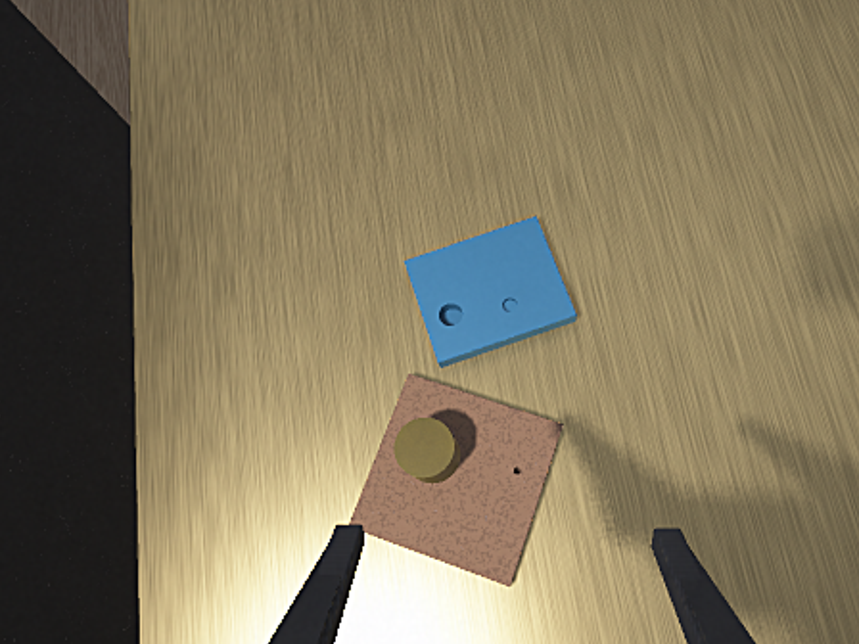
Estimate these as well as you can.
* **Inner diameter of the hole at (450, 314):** 1.4cm
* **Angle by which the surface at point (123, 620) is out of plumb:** 0 degrees
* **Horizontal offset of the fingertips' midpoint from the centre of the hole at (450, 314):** 13.8cm
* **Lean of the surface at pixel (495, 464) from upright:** 90 degrees
